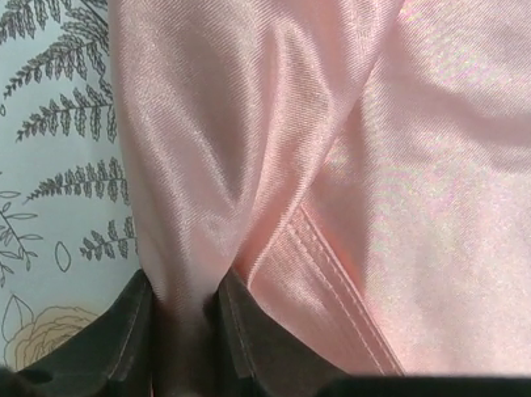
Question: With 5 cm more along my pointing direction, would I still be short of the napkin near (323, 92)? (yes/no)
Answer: no

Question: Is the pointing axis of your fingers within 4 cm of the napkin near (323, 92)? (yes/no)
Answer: no

